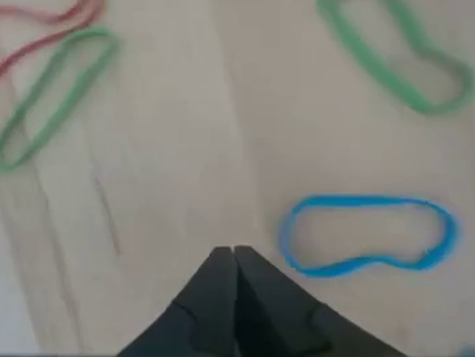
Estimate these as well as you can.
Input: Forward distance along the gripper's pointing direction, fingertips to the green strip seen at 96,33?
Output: about 108 mm
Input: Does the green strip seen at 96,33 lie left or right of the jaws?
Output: left
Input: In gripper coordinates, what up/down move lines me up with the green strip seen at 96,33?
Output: 55 mm up
